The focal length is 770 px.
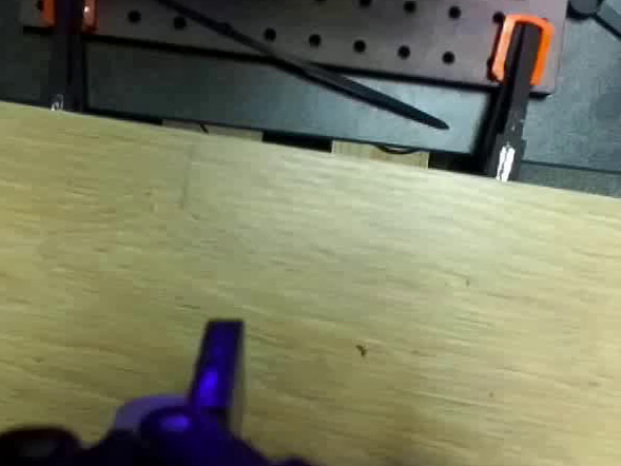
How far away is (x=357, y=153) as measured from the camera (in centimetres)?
46.1

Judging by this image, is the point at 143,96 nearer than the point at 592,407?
No

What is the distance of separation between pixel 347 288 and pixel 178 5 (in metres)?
0.24

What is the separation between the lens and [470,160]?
463 mm

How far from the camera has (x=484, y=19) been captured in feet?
1.48

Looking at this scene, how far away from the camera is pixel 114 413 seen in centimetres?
28.2

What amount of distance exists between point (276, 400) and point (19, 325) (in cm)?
9.9

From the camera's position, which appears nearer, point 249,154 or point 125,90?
point 249,154

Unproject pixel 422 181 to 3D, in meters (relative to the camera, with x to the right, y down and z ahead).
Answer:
(0.041, -0.019, 0.289)

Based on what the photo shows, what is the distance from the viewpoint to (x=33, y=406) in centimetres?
28.1

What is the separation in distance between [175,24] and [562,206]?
0.851ft

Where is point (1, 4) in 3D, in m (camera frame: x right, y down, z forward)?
(-0.186, -0.137, 0.471)

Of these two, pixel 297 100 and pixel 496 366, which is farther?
pixel 297 100

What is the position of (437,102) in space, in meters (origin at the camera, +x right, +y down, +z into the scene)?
(0.073, -0.075, 0.458)

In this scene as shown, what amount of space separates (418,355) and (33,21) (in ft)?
1.05

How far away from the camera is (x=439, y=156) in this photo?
1.528 feet

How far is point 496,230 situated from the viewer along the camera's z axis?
11.43 inches

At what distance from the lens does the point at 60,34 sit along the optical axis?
0.45 meters

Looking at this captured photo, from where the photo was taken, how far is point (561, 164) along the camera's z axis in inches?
18.31

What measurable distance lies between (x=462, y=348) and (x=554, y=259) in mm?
47

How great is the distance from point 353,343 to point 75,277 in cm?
10.6
